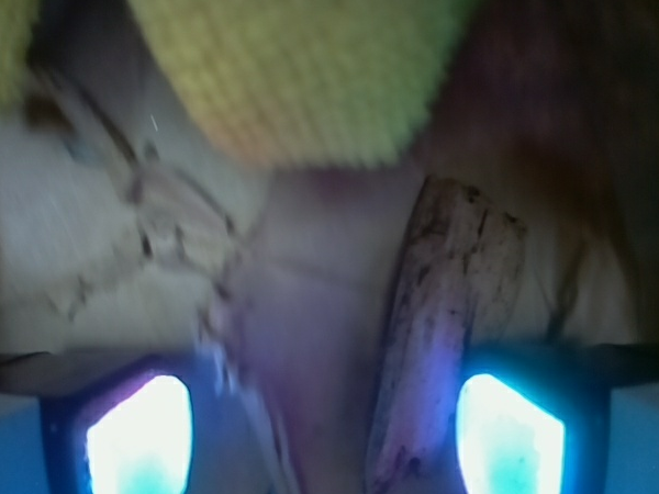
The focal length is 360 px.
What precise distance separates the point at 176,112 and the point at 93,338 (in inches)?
1.77

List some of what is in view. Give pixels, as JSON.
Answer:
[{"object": "wood chip", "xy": [442, 321]}]

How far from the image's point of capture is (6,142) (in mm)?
61

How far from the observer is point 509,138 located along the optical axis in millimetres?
74

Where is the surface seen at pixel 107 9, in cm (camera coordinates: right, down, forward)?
(-4.1, -4.4, 6.1)

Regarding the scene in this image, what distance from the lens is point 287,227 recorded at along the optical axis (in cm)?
6.9

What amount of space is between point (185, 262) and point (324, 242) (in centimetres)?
2.7

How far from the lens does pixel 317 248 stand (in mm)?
70

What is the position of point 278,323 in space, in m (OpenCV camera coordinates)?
(-0.010, 0.015, 0.069)

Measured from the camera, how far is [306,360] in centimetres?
6.9

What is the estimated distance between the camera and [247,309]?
6.8cm

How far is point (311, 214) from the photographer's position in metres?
0.069

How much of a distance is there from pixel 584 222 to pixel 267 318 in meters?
0.069

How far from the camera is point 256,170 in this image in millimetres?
68
